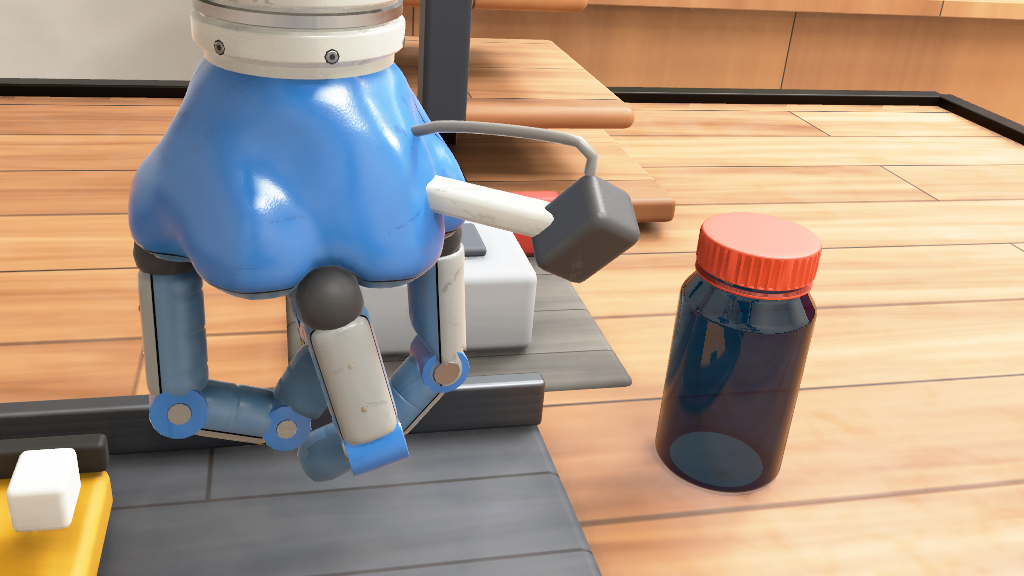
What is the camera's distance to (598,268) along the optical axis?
26.2cm

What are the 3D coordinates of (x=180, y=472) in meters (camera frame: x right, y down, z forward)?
(-0.168, 0.093, 0.486)

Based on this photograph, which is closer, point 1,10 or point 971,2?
point 971,2

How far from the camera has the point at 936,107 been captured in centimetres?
136.5

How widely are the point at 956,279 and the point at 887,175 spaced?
0.905 ft

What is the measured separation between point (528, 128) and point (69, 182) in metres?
0.74

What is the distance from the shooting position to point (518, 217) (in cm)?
26.2

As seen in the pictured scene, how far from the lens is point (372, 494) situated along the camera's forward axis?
482 millimetres

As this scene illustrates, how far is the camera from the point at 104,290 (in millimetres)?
688

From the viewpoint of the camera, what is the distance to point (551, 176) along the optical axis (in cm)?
87.3

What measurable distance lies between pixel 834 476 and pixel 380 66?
39.5cm

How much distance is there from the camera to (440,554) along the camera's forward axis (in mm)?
446

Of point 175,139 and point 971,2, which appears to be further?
point 971,2

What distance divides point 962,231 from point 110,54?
251.7 cm

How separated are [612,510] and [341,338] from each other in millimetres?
280

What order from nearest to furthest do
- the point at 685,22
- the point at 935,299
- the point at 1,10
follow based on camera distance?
the point at 935,299
the point at 685,22
the point at 1,10

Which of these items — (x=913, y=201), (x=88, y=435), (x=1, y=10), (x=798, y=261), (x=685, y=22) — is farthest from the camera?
(x=1, y=10)

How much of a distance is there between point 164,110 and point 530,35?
1.19 meters

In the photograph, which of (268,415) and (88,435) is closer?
(268,415)

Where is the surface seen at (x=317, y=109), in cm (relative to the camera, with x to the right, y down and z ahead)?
(-5.2, -4.8, 25.7)

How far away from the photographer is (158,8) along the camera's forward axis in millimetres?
2745

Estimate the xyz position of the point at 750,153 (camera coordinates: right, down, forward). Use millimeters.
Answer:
(273, -154, 1100)

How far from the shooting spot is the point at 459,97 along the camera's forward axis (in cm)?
58.8
